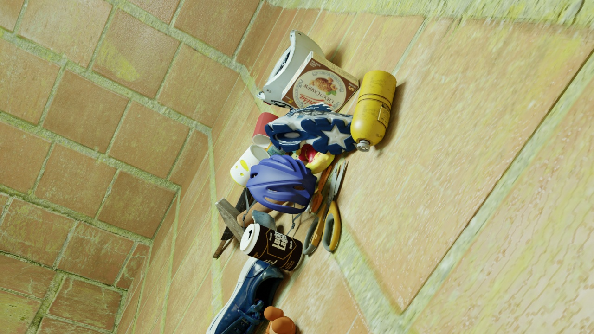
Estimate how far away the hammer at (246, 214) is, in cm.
115.0
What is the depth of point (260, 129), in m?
1.481
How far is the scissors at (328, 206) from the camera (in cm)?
91.7
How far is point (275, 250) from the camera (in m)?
0.902
